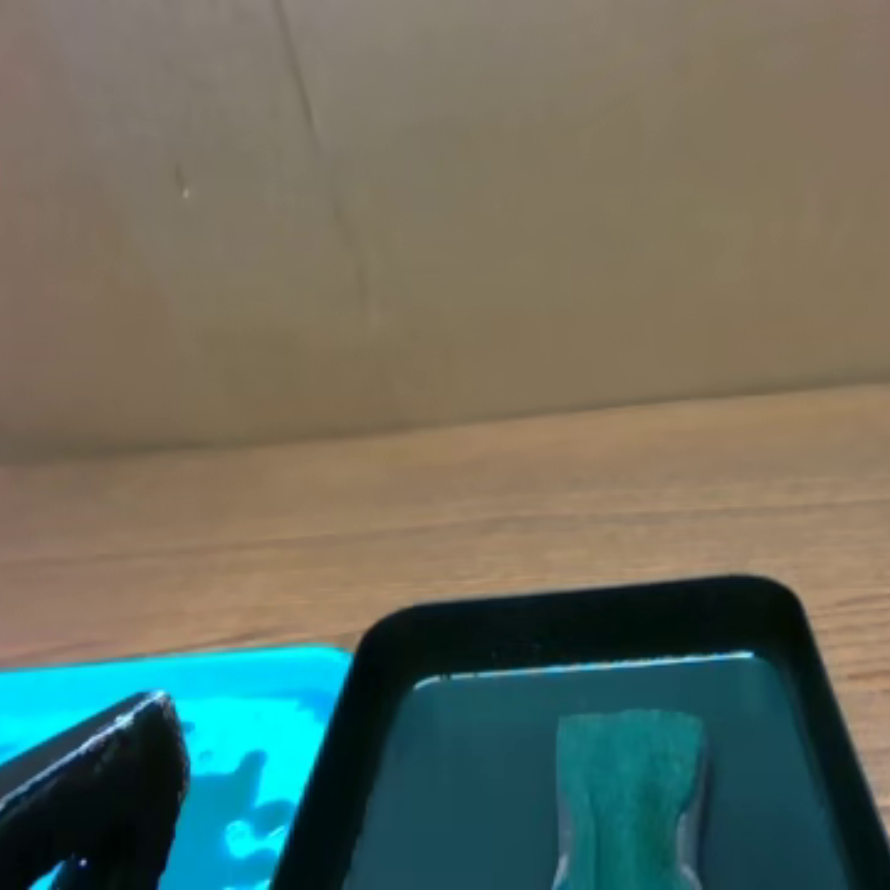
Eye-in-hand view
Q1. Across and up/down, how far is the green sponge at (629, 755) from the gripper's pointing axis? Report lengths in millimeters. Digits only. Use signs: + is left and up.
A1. -22, -150

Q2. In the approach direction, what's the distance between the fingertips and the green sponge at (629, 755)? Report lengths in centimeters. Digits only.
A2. 14.3

